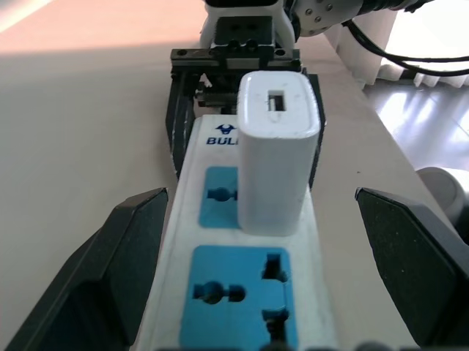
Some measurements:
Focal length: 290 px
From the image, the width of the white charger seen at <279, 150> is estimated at 21 mm.
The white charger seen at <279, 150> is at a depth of 78 mm.
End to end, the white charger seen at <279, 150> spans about 56 mm.
